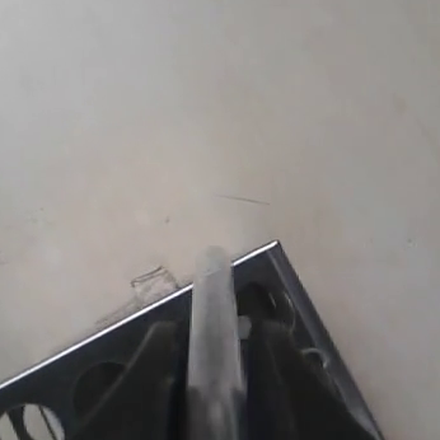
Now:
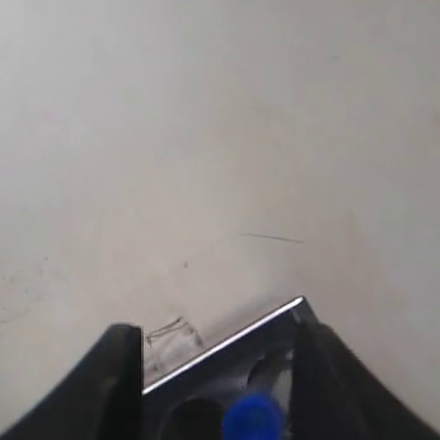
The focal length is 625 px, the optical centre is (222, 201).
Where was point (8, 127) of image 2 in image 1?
[8, 89]
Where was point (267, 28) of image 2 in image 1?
[248, 10]
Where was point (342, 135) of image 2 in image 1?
[311, 110]
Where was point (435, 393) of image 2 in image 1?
[379, 338]
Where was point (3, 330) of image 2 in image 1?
[0, 270]
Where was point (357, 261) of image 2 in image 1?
[318, 222]
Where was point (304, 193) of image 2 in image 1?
[274, 161]
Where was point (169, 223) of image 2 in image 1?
[153, 182]
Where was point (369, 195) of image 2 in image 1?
[331, 164]
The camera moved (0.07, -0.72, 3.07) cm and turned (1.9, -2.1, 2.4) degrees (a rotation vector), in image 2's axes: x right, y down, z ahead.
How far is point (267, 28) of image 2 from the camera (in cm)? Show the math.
Same point in image 1: (248, 10)
Lens distortion: small
Without the rotation = (248, 10) rotated by (-1.9, 2.1, -2.4) degrees = (263, 31)
Disparity in x = 263 - 267 = -4 px, too small to triangulate
Depth ~ 26.7 cm
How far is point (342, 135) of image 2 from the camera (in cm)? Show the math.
Same point in image 1: (311, 110)
Lens distortion: small
Without the rotation = (311, 110) rotated by (-1.9, 2.1, -2.4) degrees = (331, 126)
Disparity in x = 331 - 342 = -11 px
Pixels from centre = 331 - 222 = 109 px
Depth = (focal length * move right - pixels from centre * move ahead) / disparity = (625 * 0.07 - 109 * 3.07) / (-11) = (43.75 - 334.63) / (-11) = -290.88 / (-11) = 26.4 cm
